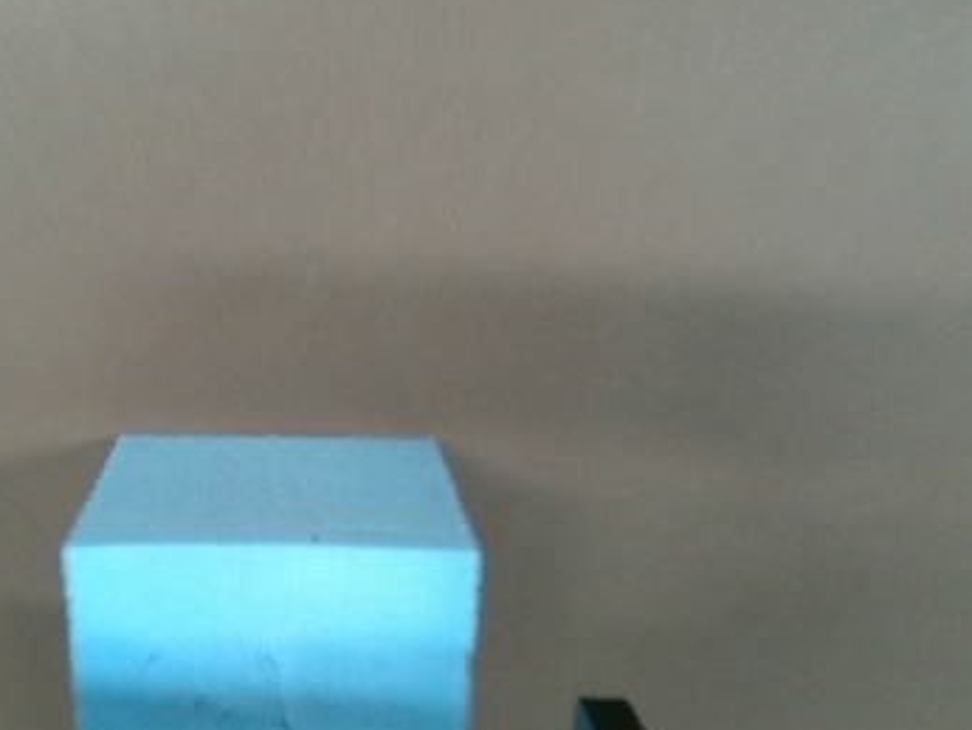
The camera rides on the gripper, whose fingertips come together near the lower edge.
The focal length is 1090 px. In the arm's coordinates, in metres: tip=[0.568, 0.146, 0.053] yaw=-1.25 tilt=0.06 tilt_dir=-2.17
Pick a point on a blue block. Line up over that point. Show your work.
Blue block: at (271, 706)
Spot straight below the gripper: (265, 722)
Error right in the image ≈ 0.001 m
Error up in the image ≈ 0.003 m
Image right, in the arm's axes = (cos(yaw), sin(yaw)) = (cos(-1.25), sin(-1.25)) = (0.315, -0.949)
Image up, in the arm's axes = (-sin(yaw), cos(yaw)) = (0.949, 0.315)
Move = error right × image right + error up × image up = 0.001 × (0.315, -0.949) + 0.003 × (0.949, 0.315) = (0.003, 0.000) m
New position = tip + move = (0.568, 0.146) + (0.003, 0.000) = (0.571, 0.146) m
Length of the move = √(0.003² + 0.000²) = 0.003 m
Lined up before the move (within 0.02 m)? 0.003 < 0.02, so yes
